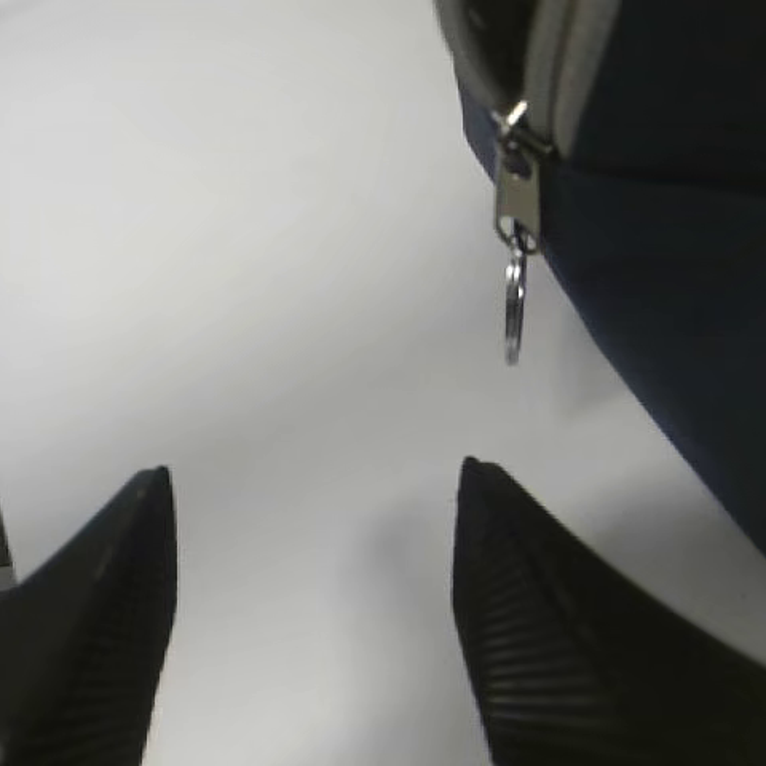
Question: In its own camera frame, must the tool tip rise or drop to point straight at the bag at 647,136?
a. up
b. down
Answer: a

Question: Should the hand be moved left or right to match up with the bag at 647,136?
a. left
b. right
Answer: b

